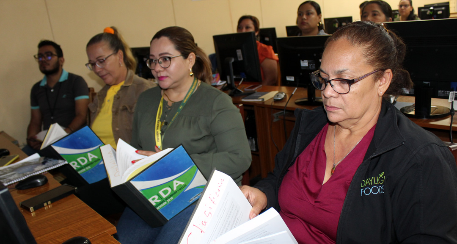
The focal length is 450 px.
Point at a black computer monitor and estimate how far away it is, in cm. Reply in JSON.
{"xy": [301, 62], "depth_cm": 235.8}
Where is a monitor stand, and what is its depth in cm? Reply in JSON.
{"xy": [424, 106], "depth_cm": 182.5}
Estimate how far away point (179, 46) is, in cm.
177.6
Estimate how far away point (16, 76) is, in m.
3.303
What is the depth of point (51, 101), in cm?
295.7
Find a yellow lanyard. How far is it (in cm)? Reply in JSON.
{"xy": [180, 108], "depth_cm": 175.9}
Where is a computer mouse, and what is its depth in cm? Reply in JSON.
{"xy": [32, 182], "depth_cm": 161.9}
